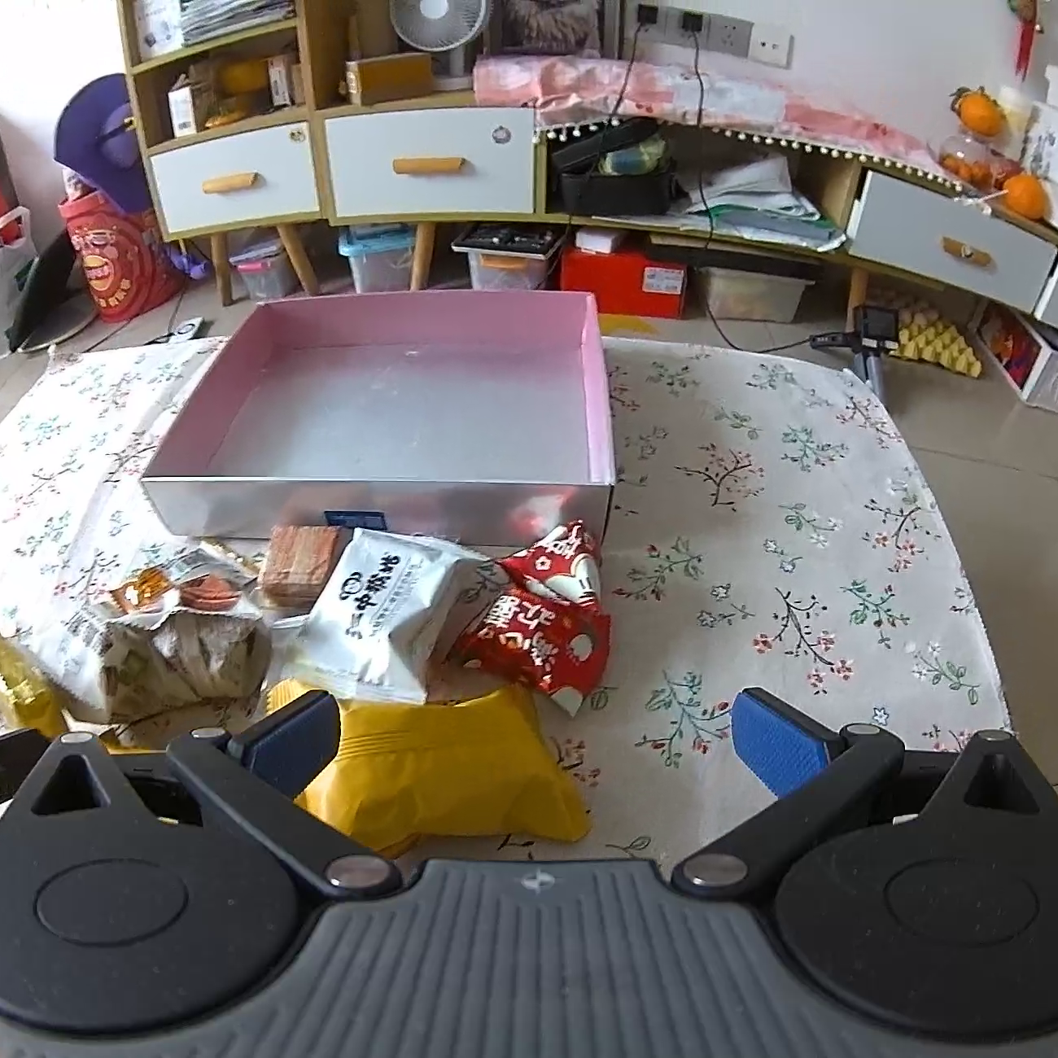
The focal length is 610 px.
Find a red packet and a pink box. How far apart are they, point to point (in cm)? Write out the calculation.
Red packet: at (547, 644), depth ≈ 24.1 cm
Pink box: at (443, 413), depth ≈ 37.7 cm
Gap in the image plane ≈ 14.1 cm
Depth gap = 37.7 − 24.1 = 13.6 cm
Straight-line distance = √(gap in the image plane² + depth gap²) = √(14.1² + 13.6²) = 19.6 cm
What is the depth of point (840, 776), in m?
0.073
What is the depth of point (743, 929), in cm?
4.6
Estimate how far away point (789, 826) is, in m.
0.063
